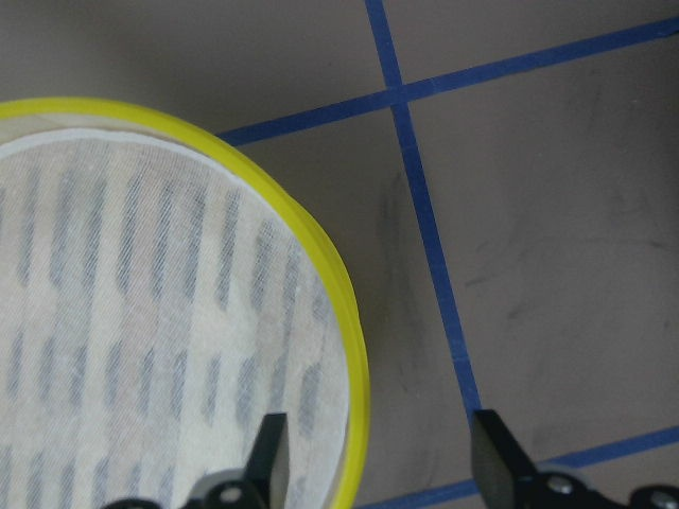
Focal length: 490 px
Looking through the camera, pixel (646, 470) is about 29 cm away.
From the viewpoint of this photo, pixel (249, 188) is 20 cm away.
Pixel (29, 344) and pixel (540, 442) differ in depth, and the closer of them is pixel (29, 344).
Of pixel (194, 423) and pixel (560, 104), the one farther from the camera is pixel (560, 104).
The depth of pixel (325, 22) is 29 cm.
